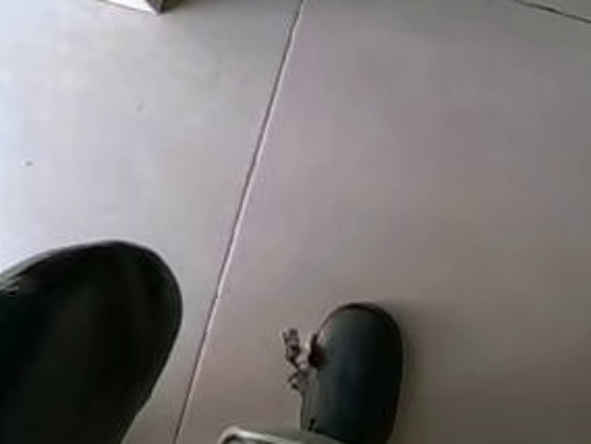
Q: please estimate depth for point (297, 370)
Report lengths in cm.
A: Somewhere near 69.1 cm.
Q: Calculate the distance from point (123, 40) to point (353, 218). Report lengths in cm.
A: Around 23.9 cm, point to point.
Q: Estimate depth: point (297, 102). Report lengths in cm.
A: I'd say 69.0 cm.
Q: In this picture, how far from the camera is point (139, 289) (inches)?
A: About 3.8 in from the camera.
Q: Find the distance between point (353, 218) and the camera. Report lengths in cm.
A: Point (353, 218) sits about 68.9 cm away.
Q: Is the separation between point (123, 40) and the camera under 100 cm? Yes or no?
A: Yes
